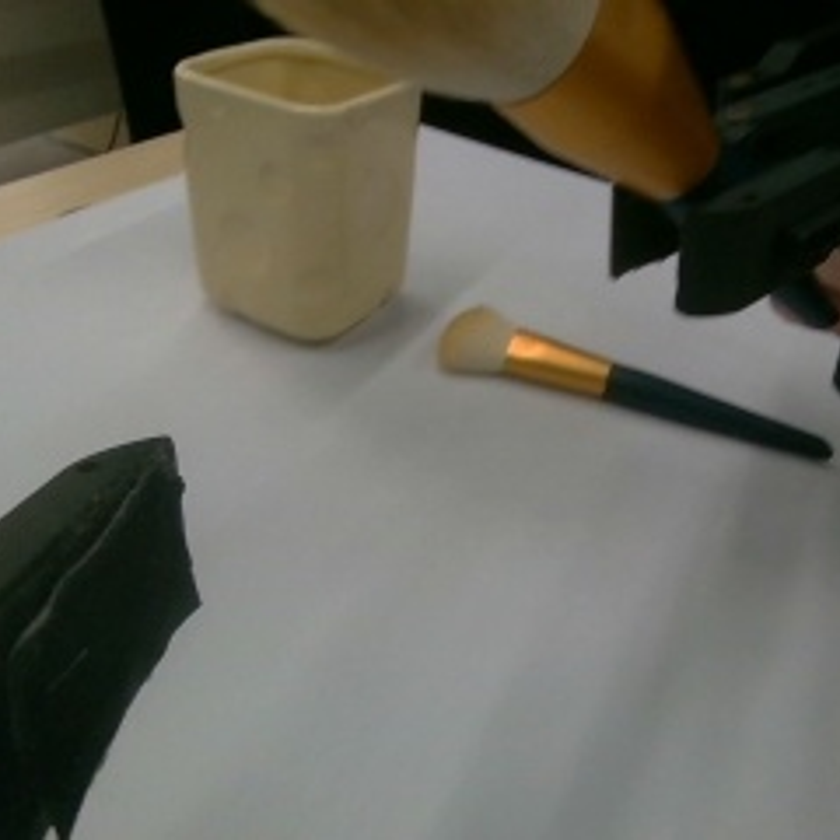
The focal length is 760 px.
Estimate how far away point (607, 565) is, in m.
0.265
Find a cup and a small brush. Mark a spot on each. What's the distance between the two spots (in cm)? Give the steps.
Cup: at (299, 120), depth ≈ 27.8 cm
Small brush: at (488, 348), depth ≈ 33.7 cm
Offset in the image plane ≈ 10.7 cm
Depth offset = 33.7 − 27.8 = 5.9 cm
Distance = √(offset in the image plane² + depth offset²) = √(10.7² + 5.9²) = 12.2 cm
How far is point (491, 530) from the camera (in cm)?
27.2
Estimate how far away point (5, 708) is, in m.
0.061
